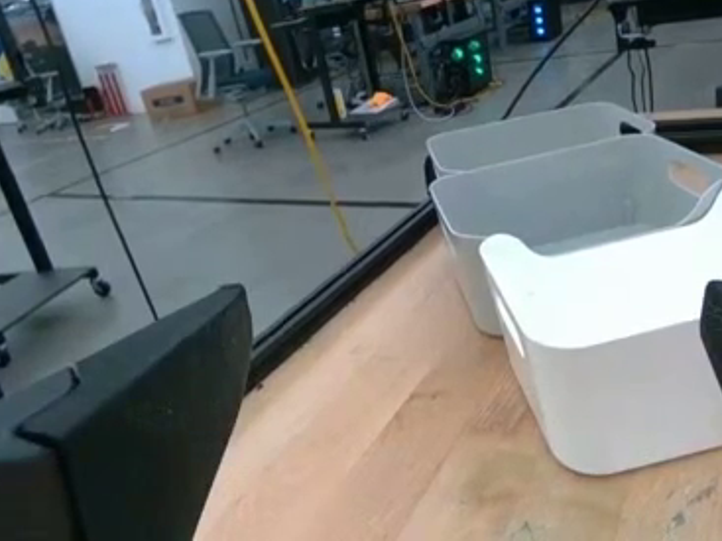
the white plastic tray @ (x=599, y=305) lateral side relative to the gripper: Right
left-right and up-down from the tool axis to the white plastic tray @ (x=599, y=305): Right 4.1 in; down 5.7 in
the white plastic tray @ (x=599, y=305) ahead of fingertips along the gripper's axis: 9.9 in
